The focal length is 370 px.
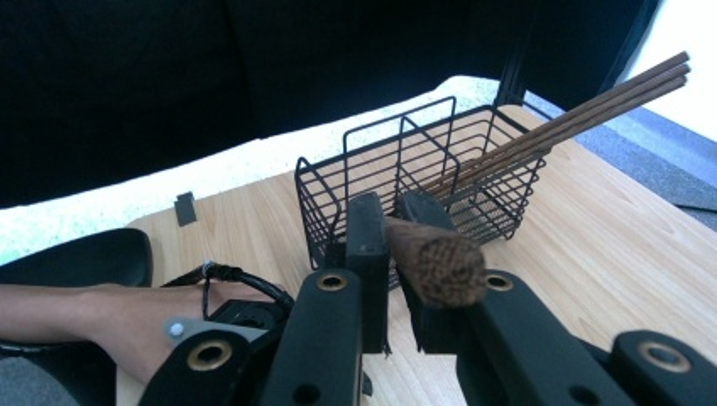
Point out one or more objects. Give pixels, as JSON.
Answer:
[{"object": "wire basket", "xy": [355, 181]}, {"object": "chopstick", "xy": [435, 261]}]

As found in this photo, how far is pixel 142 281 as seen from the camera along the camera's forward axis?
361 millimetres

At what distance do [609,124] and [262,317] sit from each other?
1885 millimetres

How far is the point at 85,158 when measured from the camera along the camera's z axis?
1062mm

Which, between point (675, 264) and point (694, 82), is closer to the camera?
point (675, 264)

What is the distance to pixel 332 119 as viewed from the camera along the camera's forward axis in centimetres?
139.3

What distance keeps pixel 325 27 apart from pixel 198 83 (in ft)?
1.404

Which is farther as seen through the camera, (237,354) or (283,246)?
(283,246)

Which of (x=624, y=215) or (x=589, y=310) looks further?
(x=624, y=215)

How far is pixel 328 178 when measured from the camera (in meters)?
0.483

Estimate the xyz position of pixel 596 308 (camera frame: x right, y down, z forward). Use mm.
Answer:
(221, 97, 337)

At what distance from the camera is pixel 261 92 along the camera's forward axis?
1191mm

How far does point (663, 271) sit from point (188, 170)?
5.058 ft

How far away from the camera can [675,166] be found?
1.407 m

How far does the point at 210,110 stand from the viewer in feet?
3.770

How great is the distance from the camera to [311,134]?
5.407 ft

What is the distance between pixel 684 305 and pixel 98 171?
1349 mm

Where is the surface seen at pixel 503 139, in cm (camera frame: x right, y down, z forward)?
(21.3, -9.3, 53.4)
